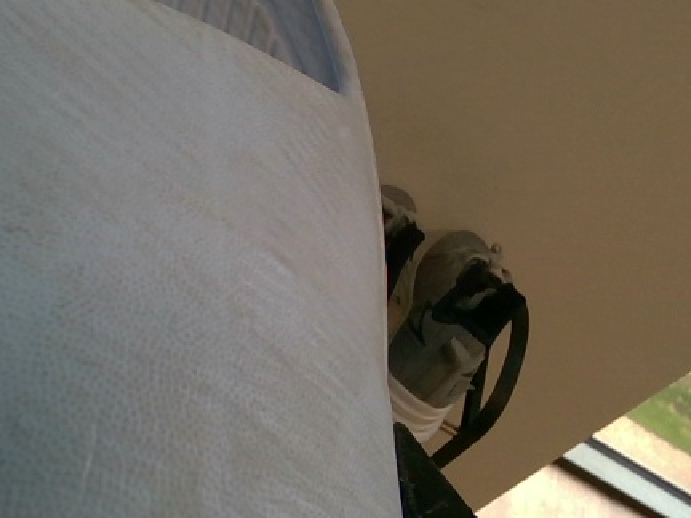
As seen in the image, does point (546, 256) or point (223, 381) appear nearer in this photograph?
point (223, 381)

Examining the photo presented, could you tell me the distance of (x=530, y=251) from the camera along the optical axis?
43.0cm

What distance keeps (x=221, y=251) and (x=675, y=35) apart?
0.354m

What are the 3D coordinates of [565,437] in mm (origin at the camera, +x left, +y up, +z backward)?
(-182, -148, -525)

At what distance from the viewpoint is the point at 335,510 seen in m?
0.068

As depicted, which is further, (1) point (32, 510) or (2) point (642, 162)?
(2) point (642, 162)

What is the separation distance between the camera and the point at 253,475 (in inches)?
2.38

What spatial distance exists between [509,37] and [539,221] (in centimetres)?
11.7

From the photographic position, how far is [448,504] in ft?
0.243

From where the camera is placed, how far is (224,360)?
6.1 cm

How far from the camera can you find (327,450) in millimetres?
68

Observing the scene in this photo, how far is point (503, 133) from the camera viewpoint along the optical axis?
39.0 cm

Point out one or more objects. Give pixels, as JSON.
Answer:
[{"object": "grey sneakers", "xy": [440, 328]}]

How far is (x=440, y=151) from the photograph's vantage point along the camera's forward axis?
15.90 inches

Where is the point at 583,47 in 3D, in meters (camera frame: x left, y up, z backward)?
(-0.128, 0.114, -0.356)

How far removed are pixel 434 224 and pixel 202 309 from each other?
381 millimetres

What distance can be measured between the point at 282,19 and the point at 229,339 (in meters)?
0.050
